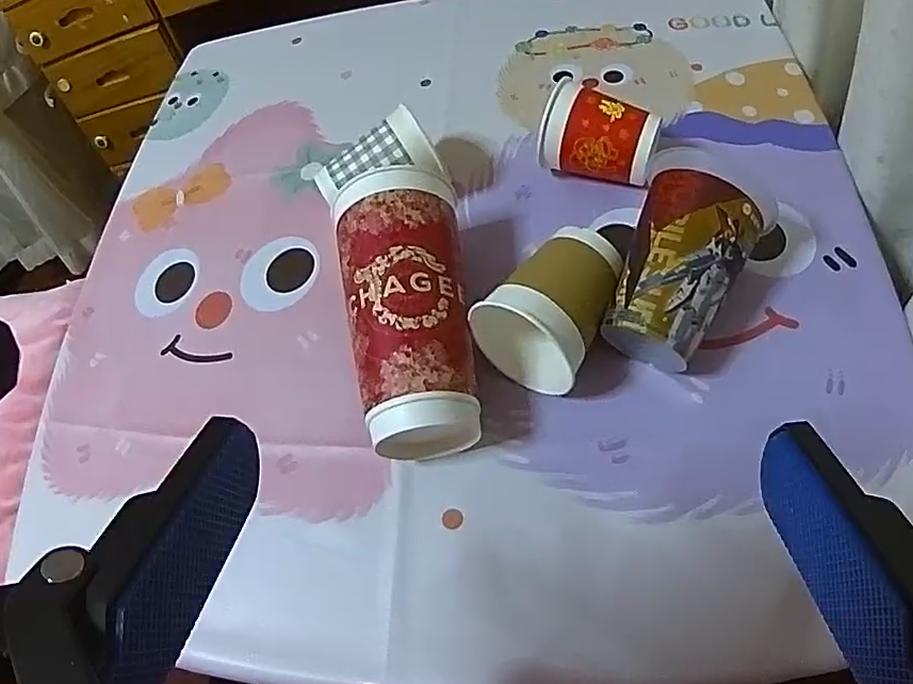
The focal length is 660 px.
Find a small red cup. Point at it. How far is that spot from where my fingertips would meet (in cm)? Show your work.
Where the fingertips would meet: pixel (511, 440), depth ~ 12.9 cm
Small red cup: pixel (603, 134), depth ~ 47.5 cm
Ahead = object depth - fingertip depth = 47.5 - 12.9 = 34.6 cm
Right of the fingertips ~ 7.0 cm
Down from the fingertips ~ -12.7 cm
Straight-line distance = sqrt(ahead**2 + right**2 + down**2) = sqrt(34.6**2 + 7.0**2 + (-12.7)**2) = 37.5 cm
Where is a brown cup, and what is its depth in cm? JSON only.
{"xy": [550, 305], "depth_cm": 37.8}
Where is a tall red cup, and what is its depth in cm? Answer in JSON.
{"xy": [408, 305], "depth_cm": 38.7}
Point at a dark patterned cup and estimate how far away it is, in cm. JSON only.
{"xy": [683, 273], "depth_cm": 38.0}
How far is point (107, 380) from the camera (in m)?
0.48
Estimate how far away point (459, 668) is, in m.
0.32
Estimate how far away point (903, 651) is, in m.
0.06
